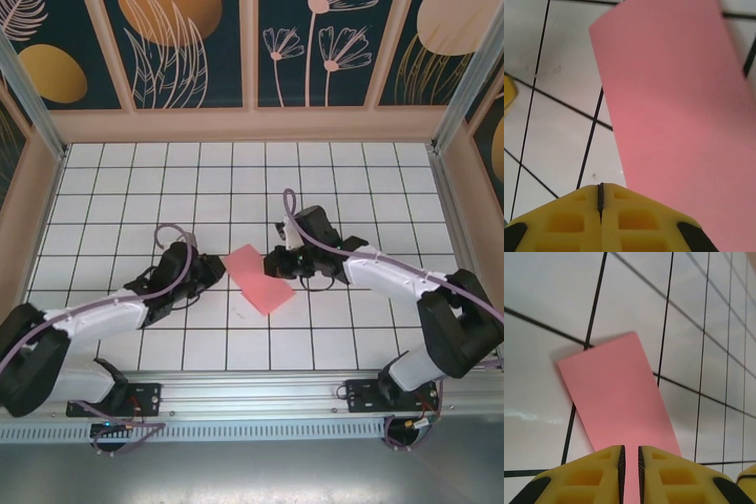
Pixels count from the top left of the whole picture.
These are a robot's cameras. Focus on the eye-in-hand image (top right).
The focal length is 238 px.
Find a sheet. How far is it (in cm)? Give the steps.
Location: (687, 101)
Edge pixels: (618, 149), (755, 100)
Apparent size = √((755 - 618)² + (149 - 100)²) = 145 px
Physical size ≈ 10.4 cm
Depth = focal length × physical size / apparent size = 238 × 10.4 / 145 = 17.1 cm
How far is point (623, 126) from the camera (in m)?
0.196
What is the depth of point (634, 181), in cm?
19.0
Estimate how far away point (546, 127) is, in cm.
26.5
